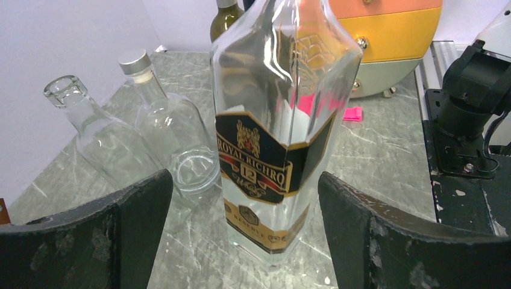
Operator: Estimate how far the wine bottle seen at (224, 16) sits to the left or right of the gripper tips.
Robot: From here, 4.0 centimetres left.
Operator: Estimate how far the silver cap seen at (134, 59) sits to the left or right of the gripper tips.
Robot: From here, 12.8 centimetres left.
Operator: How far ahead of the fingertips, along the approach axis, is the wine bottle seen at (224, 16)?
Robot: About 29.5 centimetres.
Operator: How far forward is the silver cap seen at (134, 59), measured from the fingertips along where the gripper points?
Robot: Approx. 16.9 centimetres.
